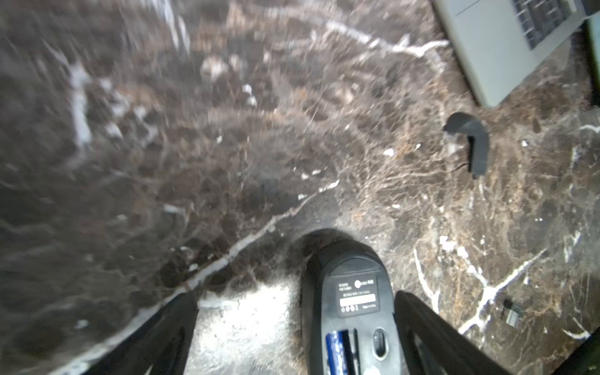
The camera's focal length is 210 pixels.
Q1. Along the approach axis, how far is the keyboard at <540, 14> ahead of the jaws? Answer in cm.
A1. about 21.0 centimetres

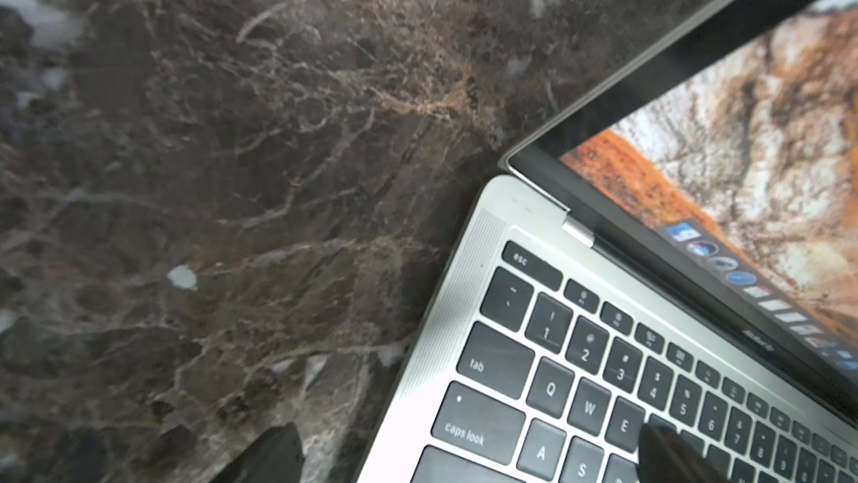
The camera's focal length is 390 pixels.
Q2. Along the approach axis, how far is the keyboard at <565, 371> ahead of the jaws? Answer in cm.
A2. about 4.0 centimetres

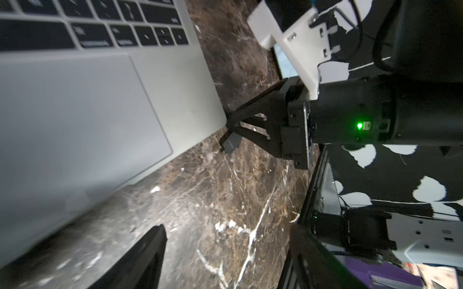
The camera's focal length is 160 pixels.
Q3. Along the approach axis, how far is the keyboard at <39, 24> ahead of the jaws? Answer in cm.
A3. about 5.4 centimetres

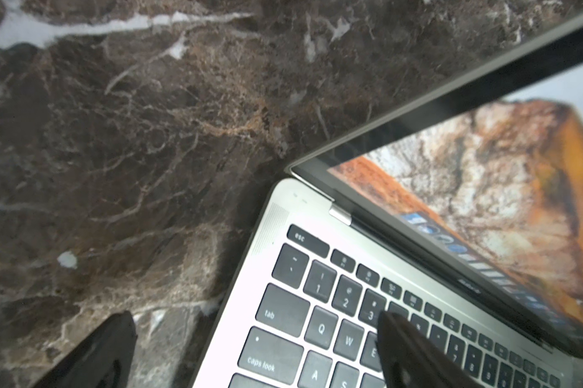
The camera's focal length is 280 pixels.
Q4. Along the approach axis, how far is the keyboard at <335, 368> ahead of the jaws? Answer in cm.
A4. about 2.2 centimetres

